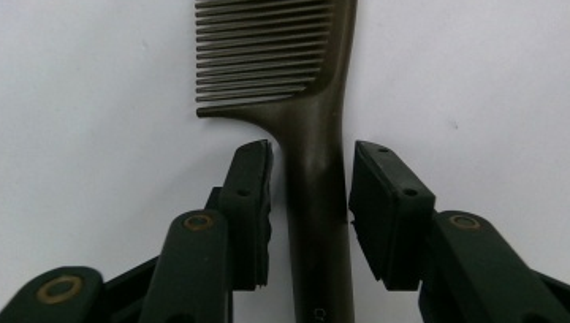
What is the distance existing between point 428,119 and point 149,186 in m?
0.10

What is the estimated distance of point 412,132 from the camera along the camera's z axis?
0.11 meters

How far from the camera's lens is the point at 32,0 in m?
0.12

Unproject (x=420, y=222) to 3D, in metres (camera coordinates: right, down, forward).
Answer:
(0.029, 0.013, 0.073)

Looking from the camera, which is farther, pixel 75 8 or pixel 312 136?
pixel 75 8

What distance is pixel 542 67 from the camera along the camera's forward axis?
109 mm

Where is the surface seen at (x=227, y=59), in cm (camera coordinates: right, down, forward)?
(-1.7, -2.9, 9.9)

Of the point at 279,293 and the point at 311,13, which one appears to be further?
the point at 279,293

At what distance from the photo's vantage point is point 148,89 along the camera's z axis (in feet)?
0.38

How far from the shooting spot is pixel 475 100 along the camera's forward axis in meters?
0.11

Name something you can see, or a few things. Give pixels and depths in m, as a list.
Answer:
- dark comb (301, 57): 0.095 m

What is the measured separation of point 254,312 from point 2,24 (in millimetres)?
129

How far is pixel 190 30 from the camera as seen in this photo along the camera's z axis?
113mm

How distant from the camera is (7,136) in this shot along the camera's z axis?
118 mm

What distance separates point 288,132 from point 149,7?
6.5 cm

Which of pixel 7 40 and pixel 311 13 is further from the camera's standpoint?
pixel 7 40

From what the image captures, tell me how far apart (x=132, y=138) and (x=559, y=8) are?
0.14 m

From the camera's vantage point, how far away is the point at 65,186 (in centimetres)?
11.9
